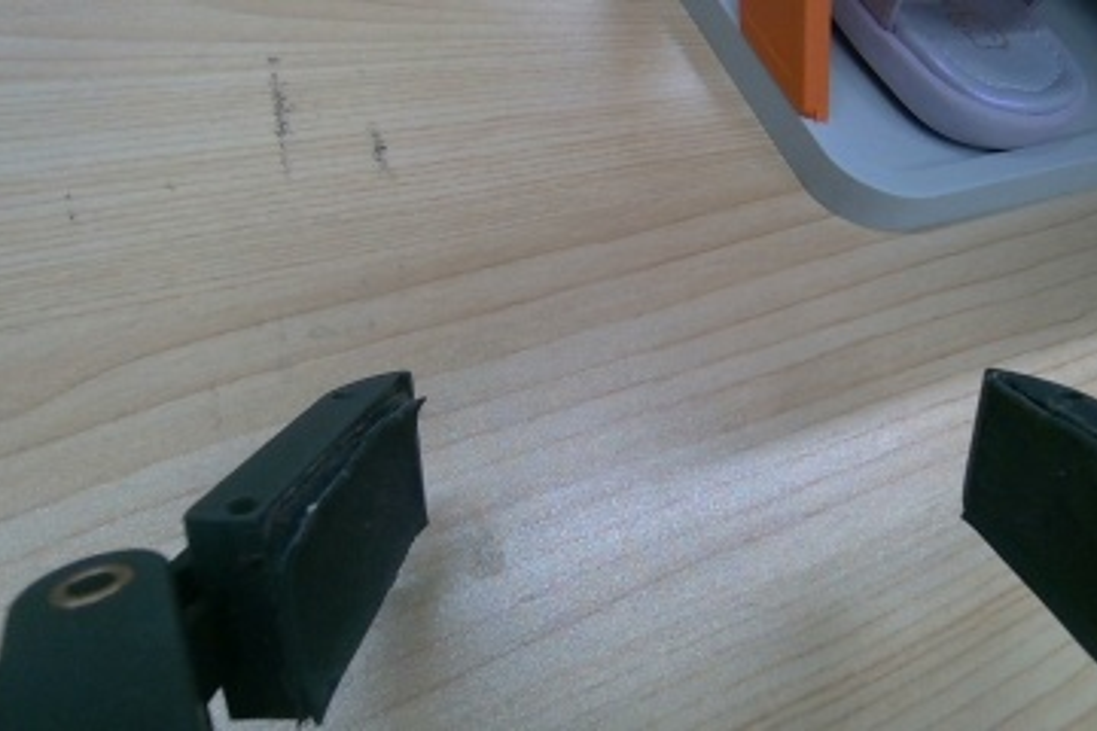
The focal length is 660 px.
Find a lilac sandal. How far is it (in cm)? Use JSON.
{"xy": [979, 68], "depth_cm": 16.4}
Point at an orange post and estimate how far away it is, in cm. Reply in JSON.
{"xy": [793, 62], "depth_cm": 16.1}
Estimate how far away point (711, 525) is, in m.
0.122
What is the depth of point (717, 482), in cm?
12.7
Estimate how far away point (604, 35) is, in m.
0.189
